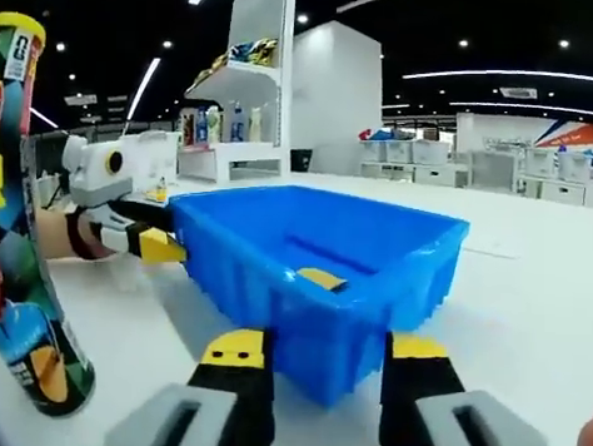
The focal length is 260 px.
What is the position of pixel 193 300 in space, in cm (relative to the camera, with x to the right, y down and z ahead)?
(-9.8, 7.3, 22.7)

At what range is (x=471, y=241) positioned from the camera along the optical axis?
326mm

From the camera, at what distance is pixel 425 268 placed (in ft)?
0.388

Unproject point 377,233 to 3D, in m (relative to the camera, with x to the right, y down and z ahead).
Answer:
(0.074, 0.010, 0.234)

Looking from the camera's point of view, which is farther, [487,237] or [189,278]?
[487,237]

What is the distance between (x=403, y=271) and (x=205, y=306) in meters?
0.177

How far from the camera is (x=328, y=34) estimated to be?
2554 mm

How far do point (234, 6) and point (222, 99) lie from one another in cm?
83.2

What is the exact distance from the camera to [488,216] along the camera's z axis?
17.56 inches

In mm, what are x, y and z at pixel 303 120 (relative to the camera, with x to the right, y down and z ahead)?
(64, -1208, 2972)

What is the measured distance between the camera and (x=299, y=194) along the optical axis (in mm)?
310

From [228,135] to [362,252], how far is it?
1.385 meters

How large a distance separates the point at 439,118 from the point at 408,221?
6.030 metres

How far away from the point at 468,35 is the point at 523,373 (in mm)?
4529

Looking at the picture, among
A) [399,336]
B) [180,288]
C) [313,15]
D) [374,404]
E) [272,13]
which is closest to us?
[399,336]

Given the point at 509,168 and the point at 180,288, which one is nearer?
the point at 180,288

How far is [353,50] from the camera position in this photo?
2.805 m

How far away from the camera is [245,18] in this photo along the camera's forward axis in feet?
4.364

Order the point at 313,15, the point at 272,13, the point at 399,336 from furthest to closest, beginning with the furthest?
the point at 313,15 → the point at 272,13 → the point at 399,336

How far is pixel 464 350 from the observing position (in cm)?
13.8

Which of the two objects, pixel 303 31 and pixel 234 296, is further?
pixel 303 31

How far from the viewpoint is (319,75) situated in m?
2.729

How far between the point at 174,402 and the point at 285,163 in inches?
50.19
